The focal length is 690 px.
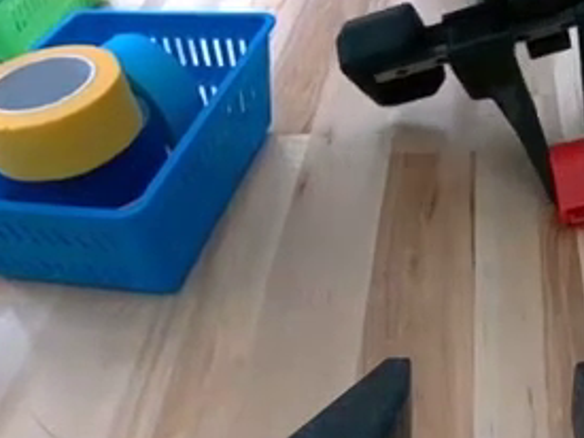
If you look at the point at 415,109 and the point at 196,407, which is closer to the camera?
the point at 196,407

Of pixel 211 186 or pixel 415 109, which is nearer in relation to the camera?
pixel 211 186

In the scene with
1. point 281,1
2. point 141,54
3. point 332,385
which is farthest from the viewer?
point 281,1

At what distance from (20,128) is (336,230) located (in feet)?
0.43

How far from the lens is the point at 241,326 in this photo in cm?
29.2

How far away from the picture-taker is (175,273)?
0.31 m

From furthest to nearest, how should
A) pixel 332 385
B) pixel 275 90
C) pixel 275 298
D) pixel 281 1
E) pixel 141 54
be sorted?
pixel 281 1 → pixel 275 90 → pixel 141 54 → pixel 275 298 → pixel 332 385

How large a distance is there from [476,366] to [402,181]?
4.84 inches

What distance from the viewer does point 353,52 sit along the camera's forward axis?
0.33m

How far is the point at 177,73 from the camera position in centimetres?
35.5

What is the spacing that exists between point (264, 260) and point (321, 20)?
0.24 metres

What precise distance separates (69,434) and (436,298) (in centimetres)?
14.8

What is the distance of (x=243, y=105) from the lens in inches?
13.82

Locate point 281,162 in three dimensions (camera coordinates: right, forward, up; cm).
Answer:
(-0.4, 37.8, 2.9)

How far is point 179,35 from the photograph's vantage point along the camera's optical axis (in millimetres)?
388

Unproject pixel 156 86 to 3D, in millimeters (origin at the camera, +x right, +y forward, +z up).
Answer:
(-59, 343, 60)

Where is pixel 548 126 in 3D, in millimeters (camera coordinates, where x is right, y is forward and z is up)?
(137, 355, 50)

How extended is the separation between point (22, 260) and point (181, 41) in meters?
0.14

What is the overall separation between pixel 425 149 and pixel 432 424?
169mm

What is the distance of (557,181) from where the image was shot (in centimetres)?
29.2

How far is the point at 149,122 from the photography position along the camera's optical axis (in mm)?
332

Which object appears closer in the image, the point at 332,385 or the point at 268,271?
the point at 332,385

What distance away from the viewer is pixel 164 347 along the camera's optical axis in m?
0.29
